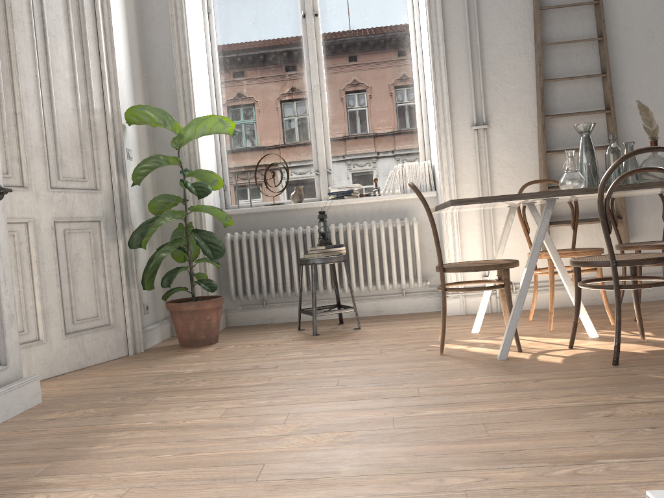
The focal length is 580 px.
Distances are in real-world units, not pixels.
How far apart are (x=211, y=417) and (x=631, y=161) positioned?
8.34ft

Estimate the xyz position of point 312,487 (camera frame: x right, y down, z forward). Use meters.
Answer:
(-0.05, 0.62, 1.53)

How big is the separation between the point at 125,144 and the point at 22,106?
81 cm

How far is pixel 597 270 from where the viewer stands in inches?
134

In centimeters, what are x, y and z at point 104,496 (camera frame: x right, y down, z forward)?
(-63, 67, 159)

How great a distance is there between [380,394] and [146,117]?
2582 millimetres

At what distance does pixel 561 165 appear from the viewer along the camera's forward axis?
164 inches

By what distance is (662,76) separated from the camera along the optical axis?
4097 millimetres

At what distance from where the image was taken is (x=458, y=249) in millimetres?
4223

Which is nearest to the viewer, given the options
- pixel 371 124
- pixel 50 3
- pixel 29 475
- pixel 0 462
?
pixel 29 475

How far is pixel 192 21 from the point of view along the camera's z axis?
4494 millimetres

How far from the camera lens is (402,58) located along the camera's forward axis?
473 cm

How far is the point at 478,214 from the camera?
423cm

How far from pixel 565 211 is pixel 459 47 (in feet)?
4.67

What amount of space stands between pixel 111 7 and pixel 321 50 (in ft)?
5.41

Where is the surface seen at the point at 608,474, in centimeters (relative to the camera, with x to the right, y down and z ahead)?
(70, 56, 146)

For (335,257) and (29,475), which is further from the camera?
(335,257)

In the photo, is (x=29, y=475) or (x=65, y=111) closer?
(x=29, y=475)

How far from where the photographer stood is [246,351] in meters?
3.52

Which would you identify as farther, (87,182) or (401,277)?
(401,277)

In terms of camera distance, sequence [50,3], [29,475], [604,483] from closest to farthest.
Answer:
[604,483] < [29,475] < [50,3]

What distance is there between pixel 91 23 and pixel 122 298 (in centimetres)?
176

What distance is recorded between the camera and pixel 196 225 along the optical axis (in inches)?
173
